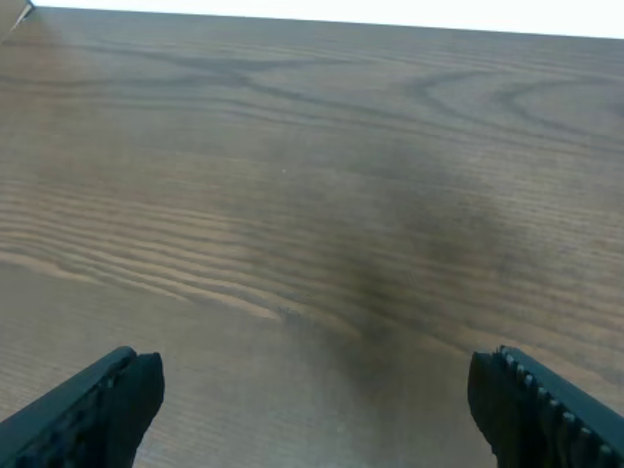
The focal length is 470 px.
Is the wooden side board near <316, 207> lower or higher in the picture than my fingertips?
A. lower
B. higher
B
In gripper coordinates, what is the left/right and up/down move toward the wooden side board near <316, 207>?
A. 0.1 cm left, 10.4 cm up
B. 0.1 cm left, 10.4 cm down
B
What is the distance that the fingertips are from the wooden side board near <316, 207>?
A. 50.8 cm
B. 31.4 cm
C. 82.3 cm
B
